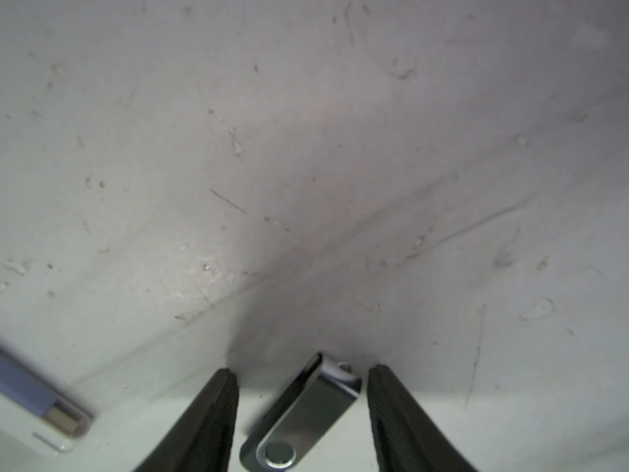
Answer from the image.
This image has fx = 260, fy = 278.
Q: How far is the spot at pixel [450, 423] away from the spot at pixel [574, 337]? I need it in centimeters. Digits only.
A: 5.2
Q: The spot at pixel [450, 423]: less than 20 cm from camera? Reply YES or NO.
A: YES
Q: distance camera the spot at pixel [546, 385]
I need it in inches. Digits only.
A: 4.0
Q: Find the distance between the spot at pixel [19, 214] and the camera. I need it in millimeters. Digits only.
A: 76
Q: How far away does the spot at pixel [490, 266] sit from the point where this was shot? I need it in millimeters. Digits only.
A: 86
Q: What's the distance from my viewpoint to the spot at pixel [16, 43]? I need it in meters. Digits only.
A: 0.063
